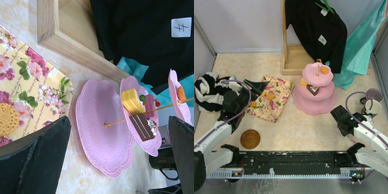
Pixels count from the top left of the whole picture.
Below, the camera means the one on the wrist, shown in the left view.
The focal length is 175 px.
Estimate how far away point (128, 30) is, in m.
0.545
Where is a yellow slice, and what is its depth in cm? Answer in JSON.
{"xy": [131, 101], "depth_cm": 36.3}
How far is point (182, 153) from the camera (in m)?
0.116
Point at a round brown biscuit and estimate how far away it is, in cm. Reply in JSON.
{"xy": [0, 118], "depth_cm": 24.3}
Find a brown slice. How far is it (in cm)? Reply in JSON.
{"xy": [142, 126], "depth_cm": 38.6}
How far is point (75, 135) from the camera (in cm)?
38.0
